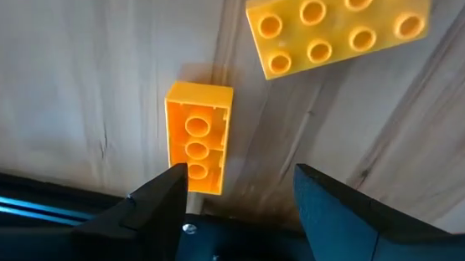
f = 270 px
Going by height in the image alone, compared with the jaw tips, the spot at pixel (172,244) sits lower.
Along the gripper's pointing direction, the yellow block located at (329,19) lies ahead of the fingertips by 1.4cm.
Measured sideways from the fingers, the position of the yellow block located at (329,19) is 3.1cm to the right.
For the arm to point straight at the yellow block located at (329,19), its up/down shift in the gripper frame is 6.0cm up.
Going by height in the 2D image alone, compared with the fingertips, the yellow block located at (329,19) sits higher.
